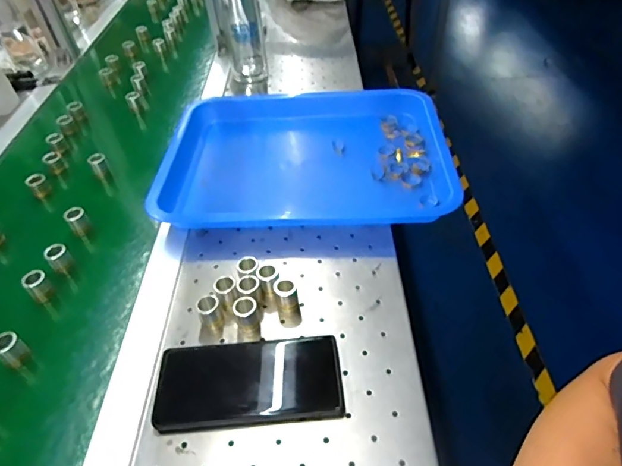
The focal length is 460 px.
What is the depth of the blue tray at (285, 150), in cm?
66.0
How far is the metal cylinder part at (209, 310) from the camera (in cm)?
46.2
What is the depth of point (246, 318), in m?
0.441
